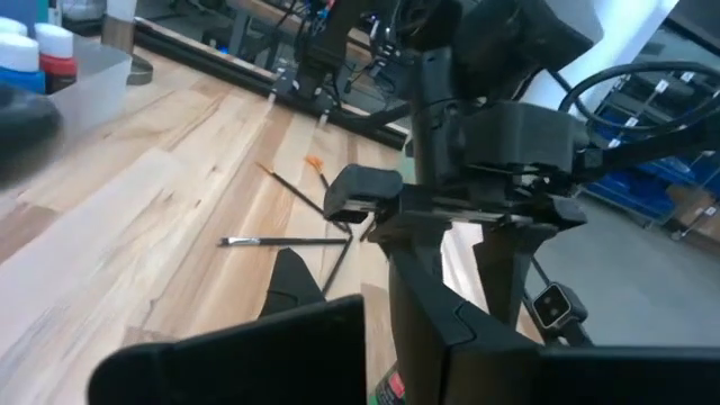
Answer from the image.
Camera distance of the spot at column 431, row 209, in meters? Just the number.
0.220

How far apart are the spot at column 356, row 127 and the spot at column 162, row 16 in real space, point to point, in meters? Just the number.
3.596

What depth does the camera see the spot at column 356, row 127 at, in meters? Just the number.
0.748

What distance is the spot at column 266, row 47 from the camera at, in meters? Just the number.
2.682

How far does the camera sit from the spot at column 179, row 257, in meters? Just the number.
0.306

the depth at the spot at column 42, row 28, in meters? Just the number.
0.322

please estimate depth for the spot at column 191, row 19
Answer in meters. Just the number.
3.599

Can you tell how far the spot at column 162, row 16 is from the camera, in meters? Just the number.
3.372

